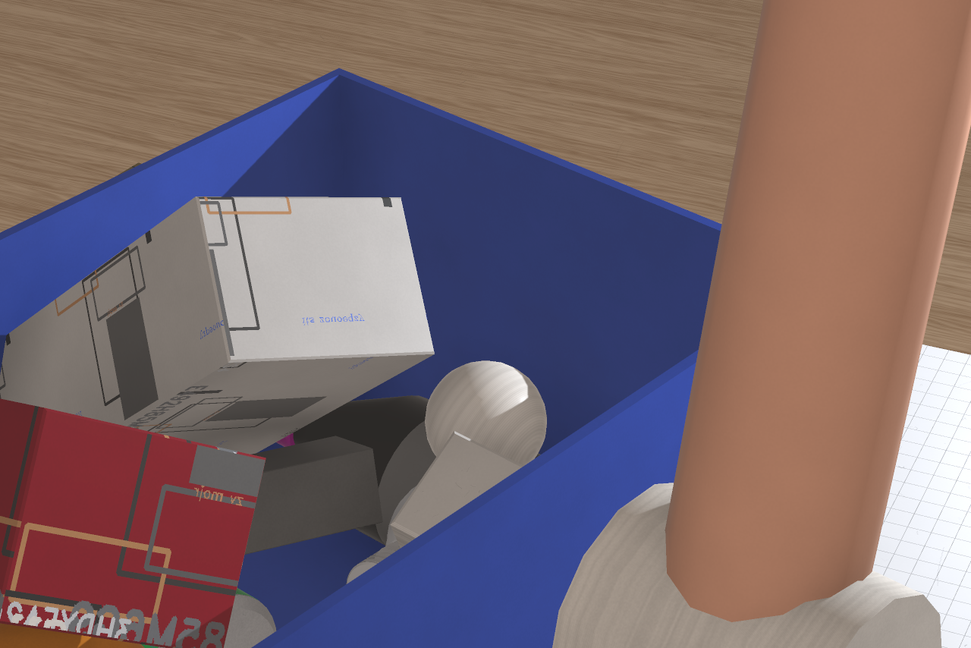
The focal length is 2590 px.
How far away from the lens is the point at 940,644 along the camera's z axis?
0.804 meters

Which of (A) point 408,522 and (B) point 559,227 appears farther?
(B) point 559,227

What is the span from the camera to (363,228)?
36.98 inches

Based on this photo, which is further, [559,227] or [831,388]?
[559,227]

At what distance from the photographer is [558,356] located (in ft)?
3.592

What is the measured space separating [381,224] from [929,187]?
0.275m

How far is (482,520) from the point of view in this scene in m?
0.853

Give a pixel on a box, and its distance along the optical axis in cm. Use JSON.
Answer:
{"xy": [231, 322], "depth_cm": 89.3}

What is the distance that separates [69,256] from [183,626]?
9.45 inches

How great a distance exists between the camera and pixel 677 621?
2.545ft

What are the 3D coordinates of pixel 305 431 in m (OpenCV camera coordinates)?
(-0.078, 0.046, 1.117)

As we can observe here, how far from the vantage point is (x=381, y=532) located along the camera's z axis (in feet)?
3.531

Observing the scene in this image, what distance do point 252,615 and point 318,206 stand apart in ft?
0.525

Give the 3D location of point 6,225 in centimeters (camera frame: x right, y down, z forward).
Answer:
(-48.3, -9.9, 261.5)

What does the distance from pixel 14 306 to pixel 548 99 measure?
185.6 cm

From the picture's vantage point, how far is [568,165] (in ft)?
3.432

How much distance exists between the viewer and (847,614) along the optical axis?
75.9cm

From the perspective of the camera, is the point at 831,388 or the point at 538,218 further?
the point at 538,218
